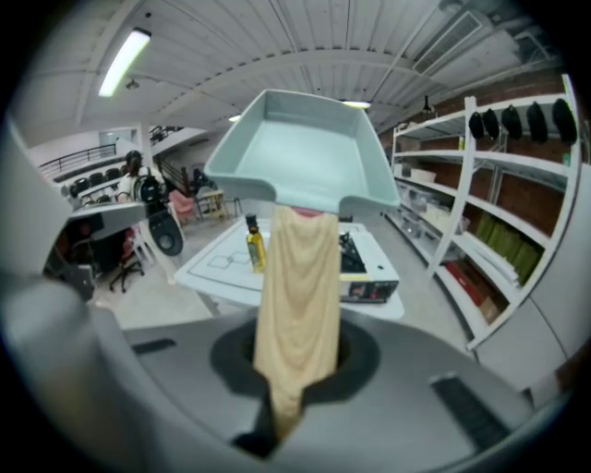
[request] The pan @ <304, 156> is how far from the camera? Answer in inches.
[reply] 5.5
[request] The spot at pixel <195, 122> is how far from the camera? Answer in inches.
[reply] 114.0
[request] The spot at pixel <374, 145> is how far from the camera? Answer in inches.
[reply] 5.2
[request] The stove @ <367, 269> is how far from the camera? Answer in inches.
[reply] 14.0
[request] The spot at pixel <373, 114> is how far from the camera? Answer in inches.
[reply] 127.3
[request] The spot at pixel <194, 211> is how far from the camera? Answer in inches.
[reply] 125.2
